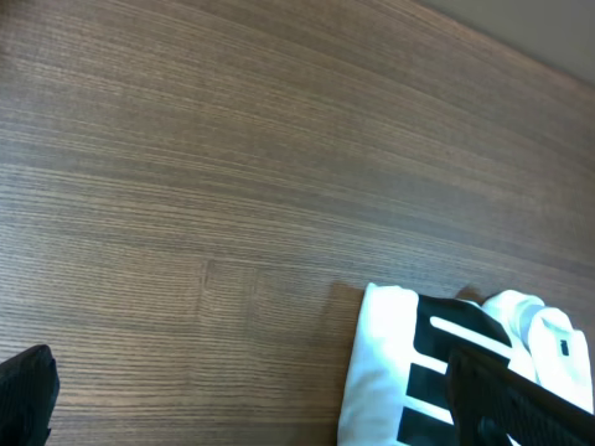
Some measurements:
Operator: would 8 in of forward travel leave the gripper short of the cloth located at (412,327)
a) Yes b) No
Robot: b
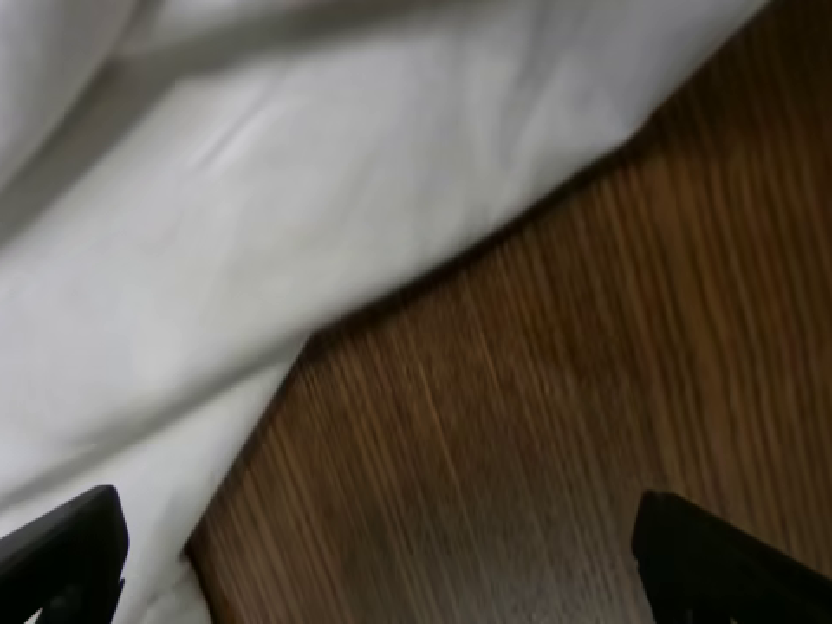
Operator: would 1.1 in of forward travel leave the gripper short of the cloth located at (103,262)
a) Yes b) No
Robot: a
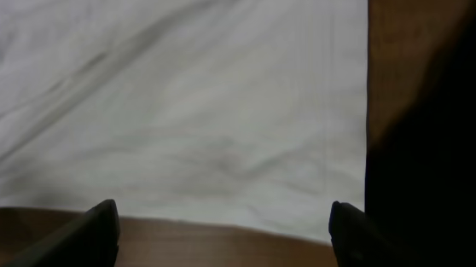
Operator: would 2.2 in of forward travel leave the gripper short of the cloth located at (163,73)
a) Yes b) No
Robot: a
